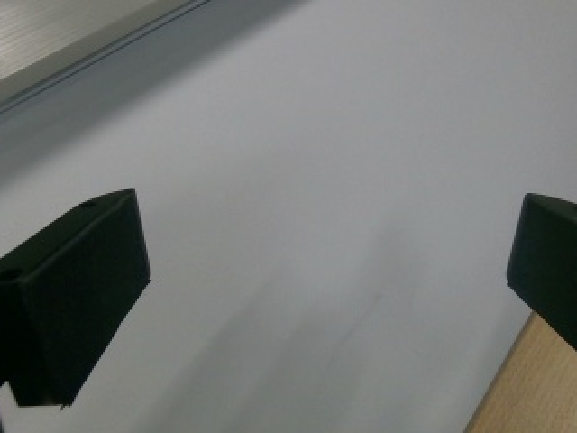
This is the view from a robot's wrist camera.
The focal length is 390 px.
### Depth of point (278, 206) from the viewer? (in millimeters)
164 millimeters.

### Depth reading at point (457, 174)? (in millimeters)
173 millimeters.

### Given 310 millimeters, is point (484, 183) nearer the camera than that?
Yes.

